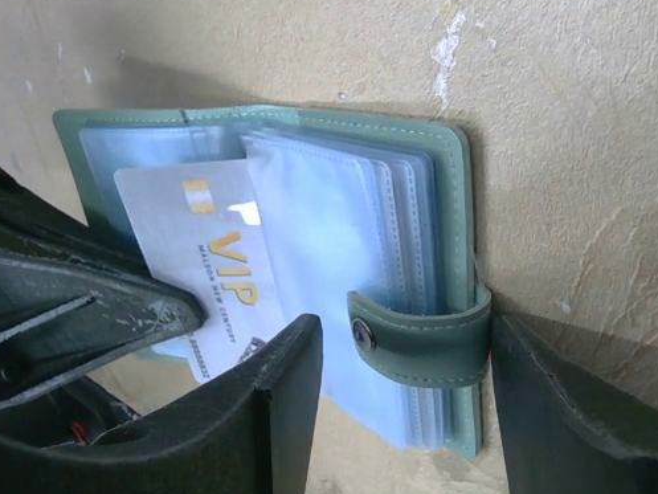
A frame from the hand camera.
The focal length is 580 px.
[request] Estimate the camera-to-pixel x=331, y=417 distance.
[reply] It's 23.1 centimeters away.
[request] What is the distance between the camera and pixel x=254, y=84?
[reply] Estimated at 18.2 centimeters.
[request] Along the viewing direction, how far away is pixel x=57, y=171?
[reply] Close to 33.7 centimeters.
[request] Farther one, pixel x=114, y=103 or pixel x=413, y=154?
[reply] Pixel x=114, y=103 is more distant.
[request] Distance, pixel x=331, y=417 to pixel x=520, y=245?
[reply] Roughly 12.7 centimeters.
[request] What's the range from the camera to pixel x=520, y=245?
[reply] Pixel x=520, y=245 sits about 13.3 centimeters away.
